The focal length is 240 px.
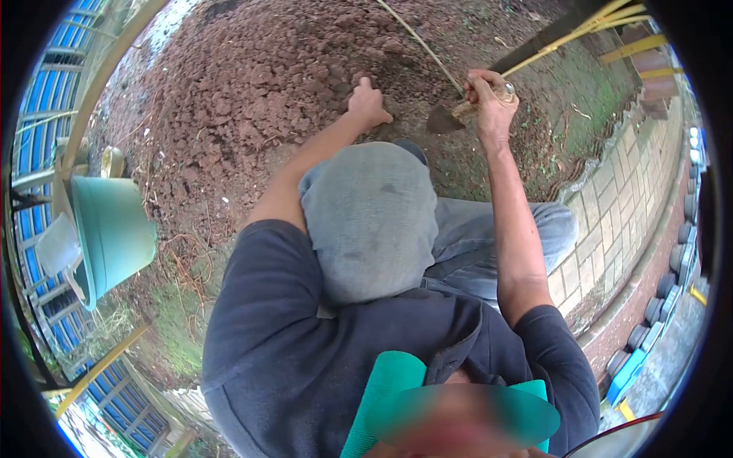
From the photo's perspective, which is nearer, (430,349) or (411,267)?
(430,349)

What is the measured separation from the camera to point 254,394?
104mm

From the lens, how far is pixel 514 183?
0.275 m

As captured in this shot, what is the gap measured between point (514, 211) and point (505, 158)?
0.249 ft

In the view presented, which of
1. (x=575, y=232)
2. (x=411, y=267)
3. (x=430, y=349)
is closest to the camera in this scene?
(x=430, y=349)

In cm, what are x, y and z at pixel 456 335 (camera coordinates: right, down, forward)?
(9.2, 10.4, 18.9)

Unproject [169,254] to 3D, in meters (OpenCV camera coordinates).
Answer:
(-0.737, 0.116, 0.690)

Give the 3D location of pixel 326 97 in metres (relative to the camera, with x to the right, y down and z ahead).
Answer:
(-0.079, -0.314, 0.514)

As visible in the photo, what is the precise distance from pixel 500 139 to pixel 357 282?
281mm

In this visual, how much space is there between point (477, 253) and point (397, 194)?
33.4cm

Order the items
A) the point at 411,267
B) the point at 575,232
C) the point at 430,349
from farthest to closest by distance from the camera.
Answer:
the point at 575,232 > the point at 411,267 > the point at 430,349

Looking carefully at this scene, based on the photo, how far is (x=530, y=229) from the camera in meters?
0.268

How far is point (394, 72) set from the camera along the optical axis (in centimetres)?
51.9

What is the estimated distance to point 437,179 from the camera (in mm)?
548

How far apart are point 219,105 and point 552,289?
4.429ft

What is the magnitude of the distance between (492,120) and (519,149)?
323 millimetres

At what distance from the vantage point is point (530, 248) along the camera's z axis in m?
0.266

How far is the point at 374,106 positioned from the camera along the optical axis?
0.436 m

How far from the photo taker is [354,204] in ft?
0.526

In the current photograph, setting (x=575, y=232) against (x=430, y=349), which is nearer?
(x=430, y=349)

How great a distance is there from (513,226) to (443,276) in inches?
7.17

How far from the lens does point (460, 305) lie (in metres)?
0.229
